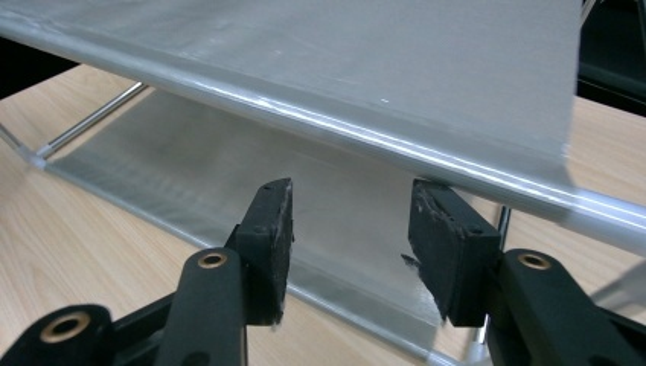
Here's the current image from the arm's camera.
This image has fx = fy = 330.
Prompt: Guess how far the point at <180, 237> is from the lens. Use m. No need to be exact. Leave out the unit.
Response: 0.30

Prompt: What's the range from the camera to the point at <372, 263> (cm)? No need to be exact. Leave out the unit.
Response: 28

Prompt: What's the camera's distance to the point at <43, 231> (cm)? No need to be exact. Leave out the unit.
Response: 31

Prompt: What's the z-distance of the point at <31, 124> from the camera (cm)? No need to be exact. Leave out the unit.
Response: 42

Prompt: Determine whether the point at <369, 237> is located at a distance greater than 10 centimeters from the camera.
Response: Yes.

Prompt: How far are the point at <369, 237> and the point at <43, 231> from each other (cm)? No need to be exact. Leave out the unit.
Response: 31

